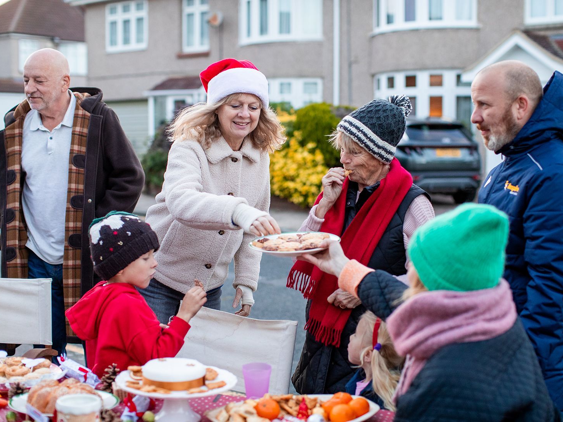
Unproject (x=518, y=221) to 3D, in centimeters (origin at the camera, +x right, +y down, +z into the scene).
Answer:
(95, 4, 254)

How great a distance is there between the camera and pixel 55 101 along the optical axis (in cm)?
387

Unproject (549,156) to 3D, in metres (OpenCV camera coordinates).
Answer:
(1.06, -0.22, 2.53)

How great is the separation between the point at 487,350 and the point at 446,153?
12.0 metres

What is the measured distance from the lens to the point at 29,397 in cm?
226

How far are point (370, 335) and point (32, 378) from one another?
134cm

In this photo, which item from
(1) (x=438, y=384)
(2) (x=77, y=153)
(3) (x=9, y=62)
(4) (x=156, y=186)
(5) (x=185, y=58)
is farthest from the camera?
(3) (x=9, y=62)

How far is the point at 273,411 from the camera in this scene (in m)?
2.16

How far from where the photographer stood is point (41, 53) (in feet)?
12.8

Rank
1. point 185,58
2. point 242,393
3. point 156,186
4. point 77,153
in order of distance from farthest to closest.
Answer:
point 185,58
point 156,186
point 77,153
point 242,393

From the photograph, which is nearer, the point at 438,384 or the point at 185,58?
the point at 438,384

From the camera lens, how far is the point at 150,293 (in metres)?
3.27

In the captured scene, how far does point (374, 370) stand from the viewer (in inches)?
94.6

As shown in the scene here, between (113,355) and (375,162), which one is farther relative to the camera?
(375,162)

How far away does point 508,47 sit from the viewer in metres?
16.3

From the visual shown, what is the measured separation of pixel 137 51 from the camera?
24.7m

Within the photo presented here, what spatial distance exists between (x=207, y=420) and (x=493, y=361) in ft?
3.38

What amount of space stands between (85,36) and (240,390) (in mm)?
25583

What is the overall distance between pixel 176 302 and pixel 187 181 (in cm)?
72

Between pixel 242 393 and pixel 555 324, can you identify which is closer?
pixel 555 324

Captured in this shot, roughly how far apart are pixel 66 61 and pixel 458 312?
10.0ft

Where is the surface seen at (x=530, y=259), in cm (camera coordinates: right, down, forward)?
(94, 18, 241)

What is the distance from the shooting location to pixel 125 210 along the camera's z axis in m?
3.94
